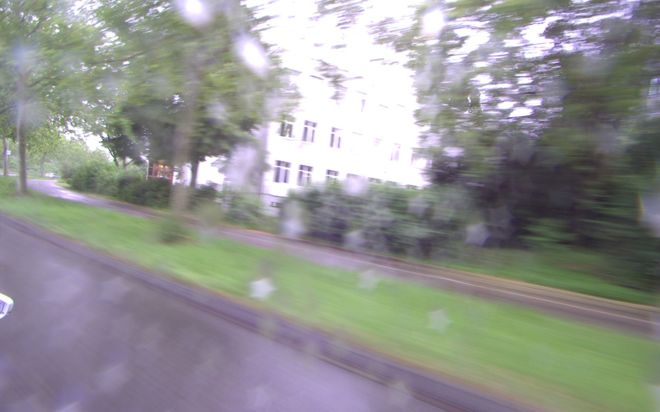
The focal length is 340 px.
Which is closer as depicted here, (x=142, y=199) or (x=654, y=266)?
(x=654, y=266)

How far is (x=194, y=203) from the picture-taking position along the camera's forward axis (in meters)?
20.5

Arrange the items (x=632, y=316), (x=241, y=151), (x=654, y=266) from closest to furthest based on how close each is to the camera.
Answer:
(x=632, y=316) < (x=654, y=266) < (x=241, y=151)

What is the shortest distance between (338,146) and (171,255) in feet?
108

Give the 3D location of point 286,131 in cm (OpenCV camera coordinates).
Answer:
(-152, -274, 1155)

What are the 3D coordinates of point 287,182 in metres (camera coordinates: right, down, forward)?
(-3.87, -2.78, 30.14)

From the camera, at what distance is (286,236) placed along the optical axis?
14627 mm

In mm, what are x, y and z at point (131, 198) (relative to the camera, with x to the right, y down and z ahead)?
(-14774, -1191, 25071)

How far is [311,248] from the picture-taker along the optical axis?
1198cm

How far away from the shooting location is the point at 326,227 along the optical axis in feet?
44.4

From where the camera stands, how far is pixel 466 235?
11714 millimetres

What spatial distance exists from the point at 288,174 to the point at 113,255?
78.0 ft

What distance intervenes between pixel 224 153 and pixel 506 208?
16951 millimetres

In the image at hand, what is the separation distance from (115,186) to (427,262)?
28316 mm

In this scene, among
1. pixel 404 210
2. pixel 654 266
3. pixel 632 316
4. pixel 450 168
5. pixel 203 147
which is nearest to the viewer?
pixel 632 316

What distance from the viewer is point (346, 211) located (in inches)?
518

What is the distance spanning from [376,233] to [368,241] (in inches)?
22.4

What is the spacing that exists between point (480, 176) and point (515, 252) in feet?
11.0

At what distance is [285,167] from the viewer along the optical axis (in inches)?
1396

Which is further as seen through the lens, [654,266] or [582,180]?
[582,180]

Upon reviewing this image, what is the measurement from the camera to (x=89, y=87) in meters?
11.3

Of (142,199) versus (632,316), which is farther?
(142,199)

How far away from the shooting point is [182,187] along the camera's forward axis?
348 inches
